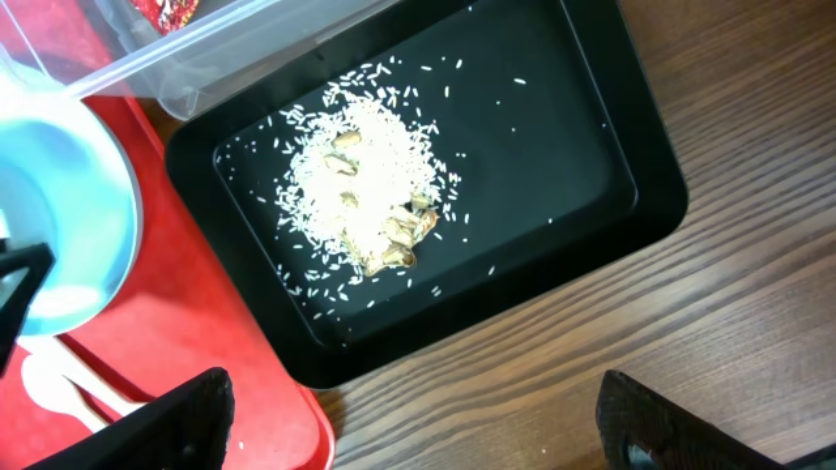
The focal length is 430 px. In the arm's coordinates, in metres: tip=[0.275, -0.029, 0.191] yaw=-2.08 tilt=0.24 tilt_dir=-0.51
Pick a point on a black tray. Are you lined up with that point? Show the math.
Black tray: at (572, 195)
Spot straight below the gripper: (415, 233)
Error right in the image: about 0.105 m
Error up in the image: about 0.025 m
Image right, in the arm's axes = (cos(yaw), sin(yaw)) = (cos(-2.08), sin(-2.08)) = (-0.487, -0.873)
Image up, in the arm's axes = (-sin(yaw), cos(yaw)) = (0.873, -0.487)
Move = error right * image right + error up * image up = 0.105 * (-0.487, -0.873) + 0.025 * (0.873, -0.487) = (-0.029, -0.104) m
Target = tip + move = (0.275, -0.029) + (-0.029, -0.104) = (0.246, -0.133) m
Length of the move = sqrt((-0.029)^2 + (-0.104)^2) = 0.108 m
Lined up (within 0.02 m)? 0.108 >= 0.02, so no
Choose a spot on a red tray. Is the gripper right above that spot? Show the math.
Red tray: at (175, 327)
Spot straight below the gripper: (415, 233)
Error right in the image: about -0.175 m
Error up in the image: about -0.074 m
Image right, in the arm's axes = (cos(yaw), sin(yaw)) = (cos(-2.08), sin(-2.08)) = (-0.487, -0.873)
Image up, in the arm's axes = (-sin(yaw), cos(yaw)) = (0.873, -0.487)
Move = error right * image right + error up * image up = -0.175 * (-0.487, -0.873) + (-0.074) * (0.873, -0.487) = (0.021, 0.189) m
Target = tip + move = (0.275, -0.029) + (0.021, 0.189) = (0.296, 0.160) m
Length of the move = sqrt(0.021^2 + 0.189^2) = 0.190 m
Lined up (within 0.02 m)? 0.190 >= 0.02, so no
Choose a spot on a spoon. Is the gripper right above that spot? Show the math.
Spoon: at (54, 392)
Spot straight below the gripper: (415, 233)
Error right in the image: about -0.274 m
Error up in the image: about -0.128 m
Image right, in the arm's axes = (cos(yaw), sin(yaw)) = (cos(-2.08), sin(-2.08)) = (-0.487, -0.873)
Image up, in the arm's axes = (-sin(yaw), cos(yaw)) = (0.873, -0.487)
Move = error right * image right + error up * image up = -0.274 * (-0.487, -0.873) + (-0.128) * (0.873, -0.487) = (0.022, 0.302) m
Target = tip + move = (0.275, -0.029) + (0.022, 0.302) = (0.297, 0.273) m
Length of the move = sqrt(0.022^2 + 0.302^2) = 0.303 m
Lined up (within 0.02 m)? 0.303 >= 0.02, so no
